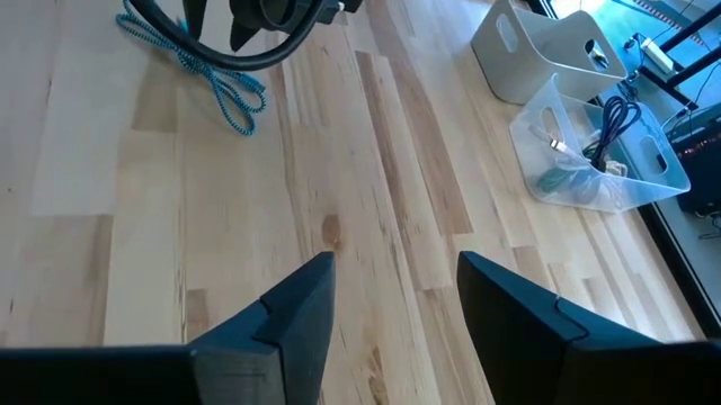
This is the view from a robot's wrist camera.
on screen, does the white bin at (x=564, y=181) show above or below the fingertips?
above
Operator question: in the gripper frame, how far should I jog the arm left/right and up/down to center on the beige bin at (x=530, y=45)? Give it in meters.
0.184 meters to the right, then 0.079 meters up
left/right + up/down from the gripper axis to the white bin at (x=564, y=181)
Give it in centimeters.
20.9 centimeters to the right, then 6.5 centimeters down
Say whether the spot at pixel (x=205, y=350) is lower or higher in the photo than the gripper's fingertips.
lower
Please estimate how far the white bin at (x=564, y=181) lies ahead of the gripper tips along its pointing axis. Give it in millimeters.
293 millimeters
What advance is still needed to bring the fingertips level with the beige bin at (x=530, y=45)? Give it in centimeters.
38.1 centimeters
